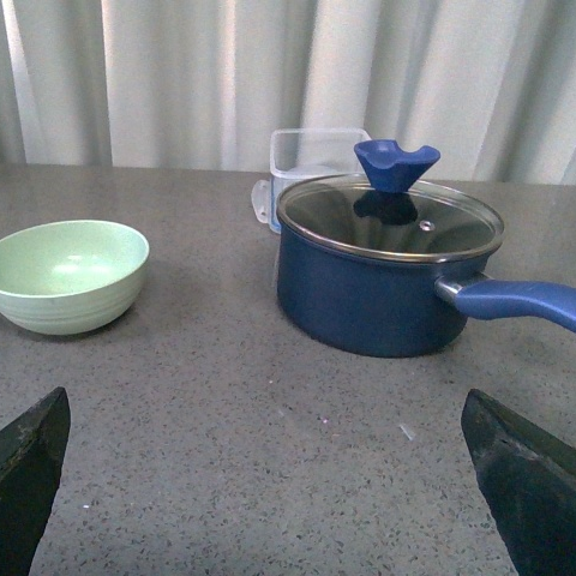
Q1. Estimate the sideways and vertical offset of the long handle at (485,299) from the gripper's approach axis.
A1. 5.9 inches to the right / 3.0 inches down

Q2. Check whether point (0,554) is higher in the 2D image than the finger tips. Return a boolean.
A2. False

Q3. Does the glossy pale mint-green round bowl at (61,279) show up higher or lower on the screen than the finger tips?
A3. Higher

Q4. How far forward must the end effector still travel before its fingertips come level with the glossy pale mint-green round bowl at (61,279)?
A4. 12.1 inches

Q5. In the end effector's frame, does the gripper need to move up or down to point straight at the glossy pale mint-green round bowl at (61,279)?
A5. Down

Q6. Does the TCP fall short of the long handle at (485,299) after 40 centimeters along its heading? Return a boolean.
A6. False

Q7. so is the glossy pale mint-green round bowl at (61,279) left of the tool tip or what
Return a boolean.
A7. True

